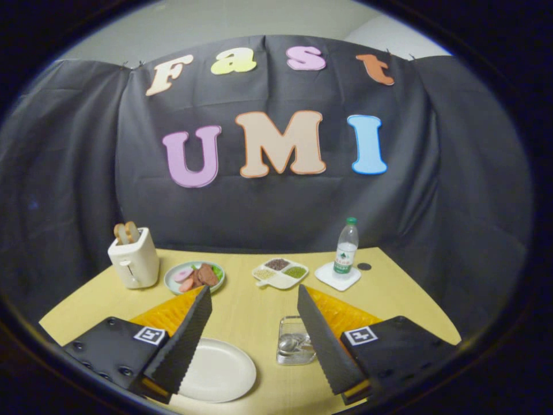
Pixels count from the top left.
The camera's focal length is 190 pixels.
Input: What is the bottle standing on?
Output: A white square coaster
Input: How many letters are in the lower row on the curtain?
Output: There are three letters in the lower row.
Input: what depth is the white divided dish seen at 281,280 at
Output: 534 millimeters
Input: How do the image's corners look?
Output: Dark, from fisheye vignetting
